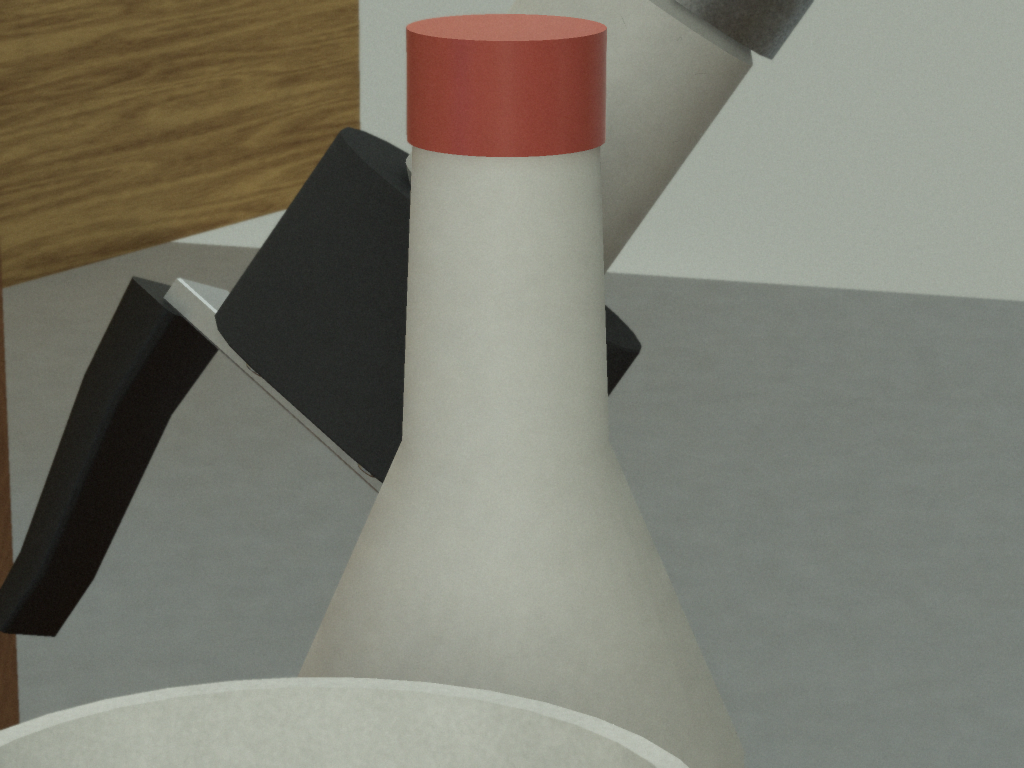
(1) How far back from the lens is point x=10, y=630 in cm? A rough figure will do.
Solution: 65 centimetres.
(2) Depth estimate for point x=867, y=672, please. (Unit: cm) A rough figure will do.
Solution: 312 centimetres.
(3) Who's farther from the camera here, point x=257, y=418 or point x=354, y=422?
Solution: Point x=257, y=418.
